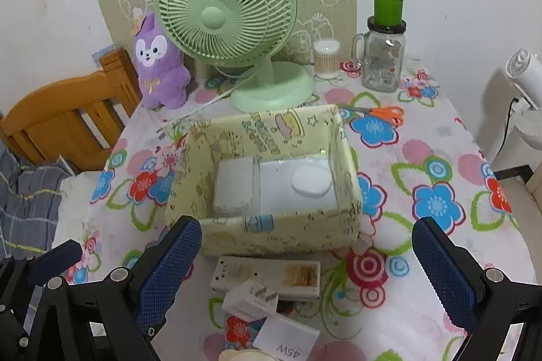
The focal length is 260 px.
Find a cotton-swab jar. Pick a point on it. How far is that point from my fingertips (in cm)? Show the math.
Where the fingertips would meet: pixel (308, 217), depth ≈ 12.9 cm
Cotton-swab jar: pixel (327, 58), depth ≈ 50.6 cm
Forward = object depth - fingertip depth = 50.6 - 12.9 = 37.7 cm
Right of the fingertips ≈ 4.3 cm
Down from the fingertips ≈ -21.0 cm
Straight-line distance = sqrt(forward^2 + right^2 + down^2) = sqrt(37.7^2 + 4.3^2 + (-21.0)^2) = 43.4 cm
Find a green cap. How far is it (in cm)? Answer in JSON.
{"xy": [389, 10], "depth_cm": 38.4}
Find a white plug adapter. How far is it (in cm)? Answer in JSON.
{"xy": [251, 301], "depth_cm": 21.2}
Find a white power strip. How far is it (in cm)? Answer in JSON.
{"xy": [266, 275], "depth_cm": 25.8}
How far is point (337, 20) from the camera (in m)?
0.529
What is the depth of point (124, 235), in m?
0.317
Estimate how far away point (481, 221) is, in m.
0.292
